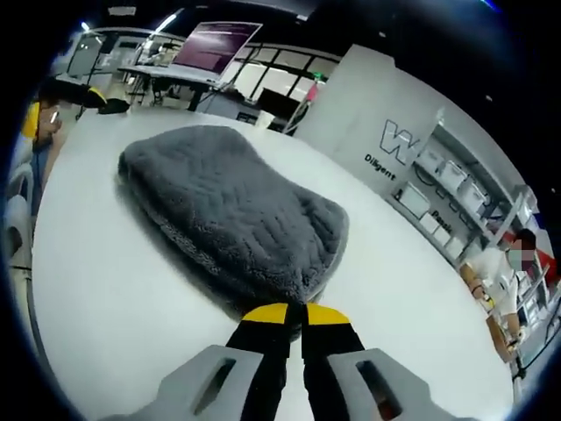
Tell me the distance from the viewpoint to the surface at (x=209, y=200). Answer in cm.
13.4 cm
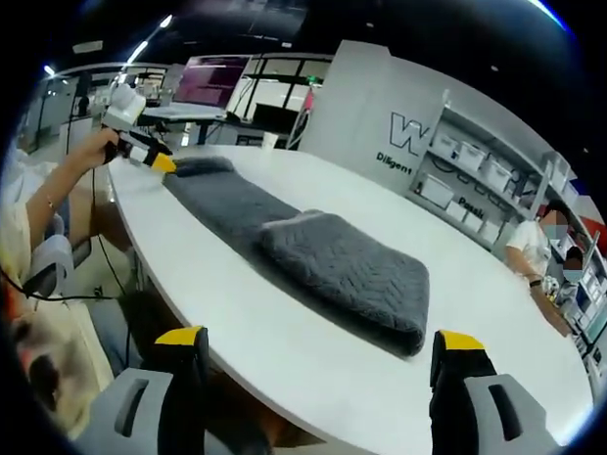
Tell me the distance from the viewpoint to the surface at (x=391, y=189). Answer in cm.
264.3 cm
